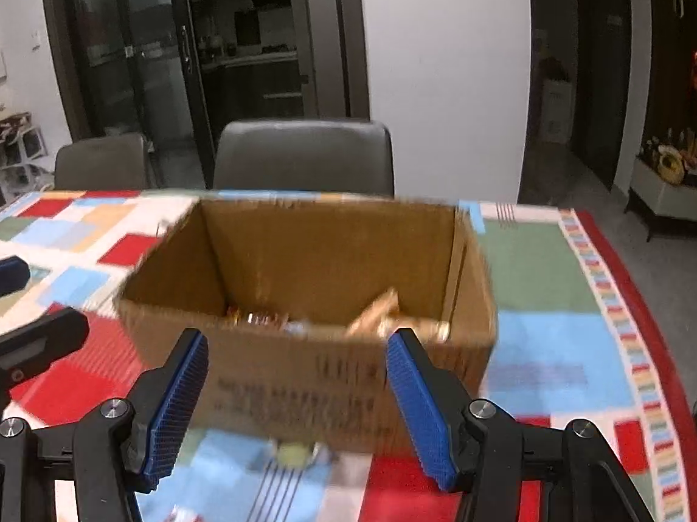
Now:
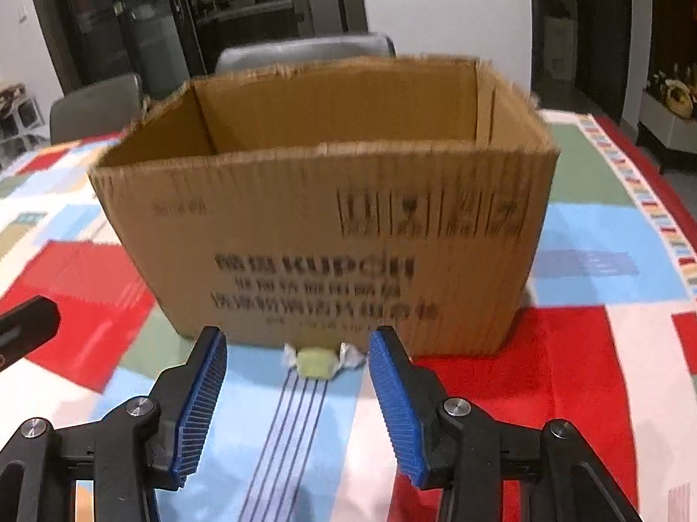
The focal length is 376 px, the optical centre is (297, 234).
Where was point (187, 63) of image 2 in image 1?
[190, 112]
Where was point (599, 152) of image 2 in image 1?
[575, 254]
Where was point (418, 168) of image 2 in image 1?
[379, 351]
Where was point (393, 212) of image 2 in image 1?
[358, 373]
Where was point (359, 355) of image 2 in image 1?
[329, 453]
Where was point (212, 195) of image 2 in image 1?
[219, 344]
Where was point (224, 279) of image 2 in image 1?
[222, 394]
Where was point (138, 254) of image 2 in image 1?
[151, 365]
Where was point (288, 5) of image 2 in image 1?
[293, 58]
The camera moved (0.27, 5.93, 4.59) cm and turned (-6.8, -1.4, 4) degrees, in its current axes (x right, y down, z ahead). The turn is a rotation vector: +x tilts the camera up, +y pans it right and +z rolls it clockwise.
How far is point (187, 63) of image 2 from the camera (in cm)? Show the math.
Match in image 1: (190, 112)
Lens distortion: too large to triangulate
Estimated depth: about 149.0 cm
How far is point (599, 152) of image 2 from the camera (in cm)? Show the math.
Match in image 1: (575, 254)
Lens distortion: too large to triangulate
Estimated depth: about 37.4 cm
